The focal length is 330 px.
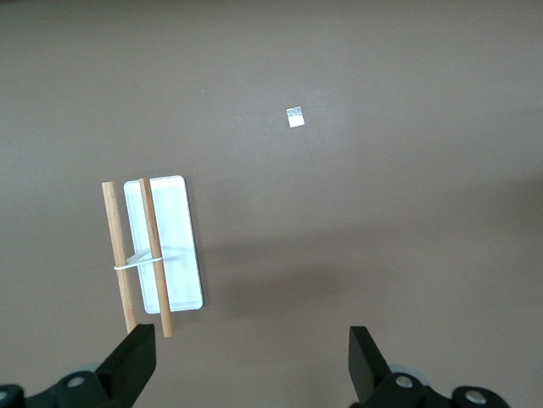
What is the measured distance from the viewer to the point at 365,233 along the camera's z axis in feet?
1.87

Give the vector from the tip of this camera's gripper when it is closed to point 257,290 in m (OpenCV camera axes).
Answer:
(-0.019, 0.084, 0.421)

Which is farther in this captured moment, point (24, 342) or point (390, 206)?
point (24, 342)

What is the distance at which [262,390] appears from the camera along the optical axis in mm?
607

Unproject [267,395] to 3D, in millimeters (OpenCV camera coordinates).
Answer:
(-12, 350, 608)

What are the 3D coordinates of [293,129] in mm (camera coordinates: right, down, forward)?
(33, -131, 552)

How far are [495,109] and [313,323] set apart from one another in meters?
0.48

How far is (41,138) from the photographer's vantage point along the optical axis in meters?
0.56

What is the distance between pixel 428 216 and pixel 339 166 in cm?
17.6

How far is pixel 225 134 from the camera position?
21.83 inches

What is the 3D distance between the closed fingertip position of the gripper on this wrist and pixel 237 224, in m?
0.41

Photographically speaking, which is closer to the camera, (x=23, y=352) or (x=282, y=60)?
(x=282, y=60)

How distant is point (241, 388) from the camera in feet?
1.99

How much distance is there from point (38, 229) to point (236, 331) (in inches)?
15.63

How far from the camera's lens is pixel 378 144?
0.55 meters

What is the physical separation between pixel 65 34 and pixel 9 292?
0.47m

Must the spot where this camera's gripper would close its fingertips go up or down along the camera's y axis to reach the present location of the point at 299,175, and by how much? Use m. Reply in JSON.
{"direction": "up", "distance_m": 0.117}

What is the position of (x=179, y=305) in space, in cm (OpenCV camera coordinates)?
(-17.0, 17.6, 58.9)

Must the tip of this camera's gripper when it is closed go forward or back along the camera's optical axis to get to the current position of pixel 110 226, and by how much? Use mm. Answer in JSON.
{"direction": "forward", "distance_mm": 281}

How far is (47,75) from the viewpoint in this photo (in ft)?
1.80

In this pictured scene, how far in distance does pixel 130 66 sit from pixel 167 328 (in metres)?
0.43

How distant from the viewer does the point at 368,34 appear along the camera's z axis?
0.53 m

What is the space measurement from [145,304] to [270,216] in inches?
10.80

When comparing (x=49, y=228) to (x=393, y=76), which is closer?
(x=393, y=76)

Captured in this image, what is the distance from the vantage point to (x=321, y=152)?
1.821 ft
